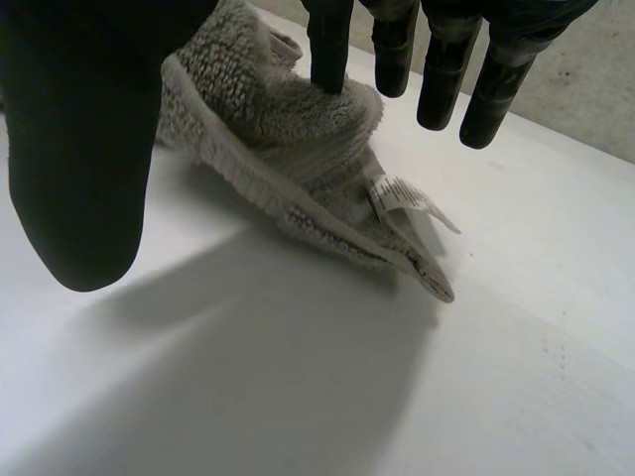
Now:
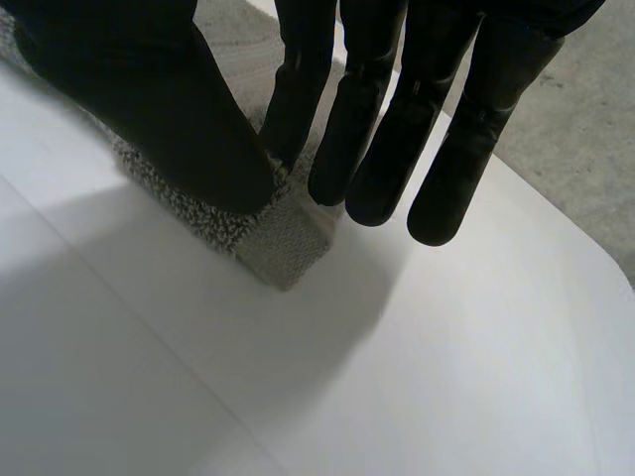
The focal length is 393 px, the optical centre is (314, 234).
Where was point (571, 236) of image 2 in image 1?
out of view
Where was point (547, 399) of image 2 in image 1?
out of view
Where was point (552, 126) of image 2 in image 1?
out of view
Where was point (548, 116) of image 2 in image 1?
out of view
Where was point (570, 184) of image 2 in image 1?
out of view
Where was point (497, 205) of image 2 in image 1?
out of view
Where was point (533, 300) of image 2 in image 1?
out of view
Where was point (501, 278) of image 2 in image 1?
out of view
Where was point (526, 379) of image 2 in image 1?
out of view
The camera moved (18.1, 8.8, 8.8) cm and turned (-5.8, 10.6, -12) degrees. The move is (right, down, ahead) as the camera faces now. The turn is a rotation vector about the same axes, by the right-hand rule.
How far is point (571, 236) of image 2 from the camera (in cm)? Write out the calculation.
In image 1: out of view, so can't triangulate
Depth by eye ≈ 45.5 cm
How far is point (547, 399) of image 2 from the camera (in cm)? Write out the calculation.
In image 1: out of view, so can't triangulate
Depth by eye ≈ 18.5 cm
